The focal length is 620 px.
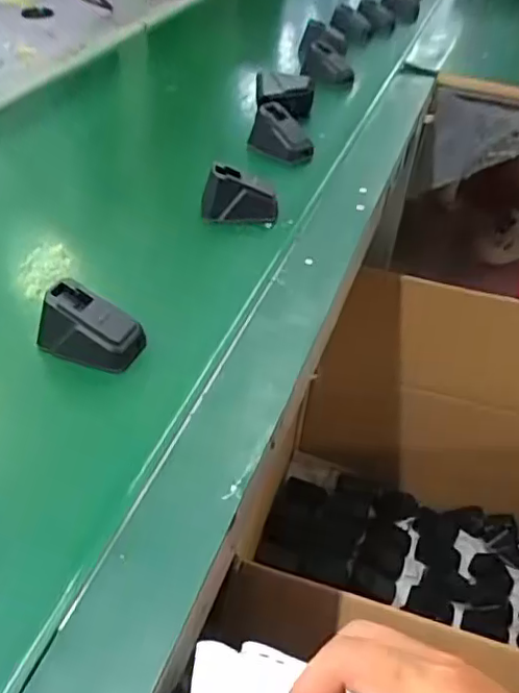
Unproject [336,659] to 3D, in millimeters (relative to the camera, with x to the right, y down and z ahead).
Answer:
(32, 131, 251)

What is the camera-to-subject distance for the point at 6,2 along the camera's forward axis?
1.129 metres

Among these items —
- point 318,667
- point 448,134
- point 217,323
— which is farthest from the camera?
point 217,323

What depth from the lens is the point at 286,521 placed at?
0.921 m

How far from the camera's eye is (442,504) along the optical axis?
3.202ft

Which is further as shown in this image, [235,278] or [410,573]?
[235,278]

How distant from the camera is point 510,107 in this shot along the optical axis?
901 millimetres

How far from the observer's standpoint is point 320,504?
98.4 centimetres

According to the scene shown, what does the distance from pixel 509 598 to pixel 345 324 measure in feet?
1.625

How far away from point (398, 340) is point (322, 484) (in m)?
0.330

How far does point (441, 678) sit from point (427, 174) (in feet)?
2.588

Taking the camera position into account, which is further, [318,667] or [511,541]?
[511,541]

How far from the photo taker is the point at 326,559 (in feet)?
2.964

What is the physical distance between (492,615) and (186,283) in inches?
30.21

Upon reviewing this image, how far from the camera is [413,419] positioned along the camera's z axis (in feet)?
2.940

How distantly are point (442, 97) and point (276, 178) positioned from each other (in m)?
0.261

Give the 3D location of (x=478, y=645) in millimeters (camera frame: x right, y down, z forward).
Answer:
(221, 302, 611)

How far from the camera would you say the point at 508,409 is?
0.858 meters

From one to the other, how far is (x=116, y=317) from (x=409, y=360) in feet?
1.724

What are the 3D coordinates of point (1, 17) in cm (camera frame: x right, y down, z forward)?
(-44.8, -56.8, 110.8)

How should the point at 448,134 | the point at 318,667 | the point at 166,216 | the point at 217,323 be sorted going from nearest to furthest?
the point at 318,667
the point at 448,134
the point at 166,216
the point at 217,323

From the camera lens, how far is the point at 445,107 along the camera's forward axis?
881 millimetres
